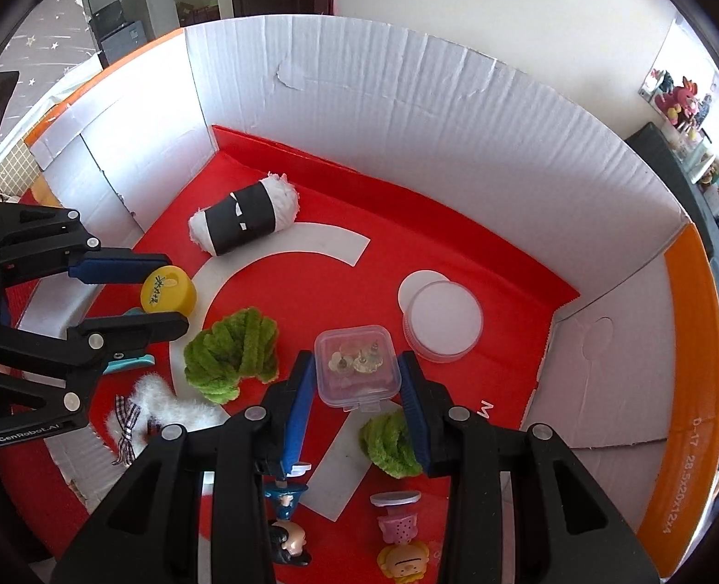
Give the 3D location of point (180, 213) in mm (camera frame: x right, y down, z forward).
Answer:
(-119, -52, 157)

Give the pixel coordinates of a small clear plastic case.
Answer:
[357,364]

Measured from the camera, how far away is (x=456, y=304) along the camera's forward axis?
13.2 centimetres

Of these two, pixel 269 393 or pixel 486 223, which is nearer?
pixel 269 393

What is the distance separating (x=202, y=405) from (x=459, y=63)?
0.577 feet

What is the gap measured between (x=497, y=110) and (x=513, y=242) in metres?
0.07

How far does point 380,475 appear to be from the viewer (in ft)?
0.36

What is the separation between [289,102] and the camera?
0.12m

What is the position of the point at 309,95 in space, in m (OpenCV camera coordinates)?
(-0.024, -0.098, 0.116)

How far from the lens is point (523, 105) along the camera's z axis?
2.97 inches

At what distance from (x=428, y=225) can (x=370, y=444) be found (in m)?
0.11

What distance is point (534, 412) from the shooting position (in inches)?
4.75

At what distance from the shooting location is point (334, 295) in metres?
0.14

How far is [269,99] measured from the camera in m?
0.13

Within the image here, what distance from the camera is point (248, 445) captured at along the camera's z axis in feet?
0.21

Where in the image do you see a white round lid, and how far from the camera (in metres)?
[444, 319], 0.129 metres

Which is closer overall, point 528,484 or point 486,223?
point 528,484

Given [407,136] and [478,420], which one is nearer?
[478,420]

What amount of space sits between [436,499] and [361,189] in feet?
0.54
